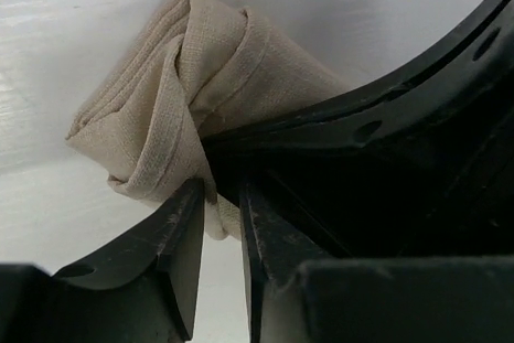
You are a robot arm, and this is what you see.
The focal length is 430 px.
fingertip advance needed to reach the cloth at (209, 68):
2.7 centimetres
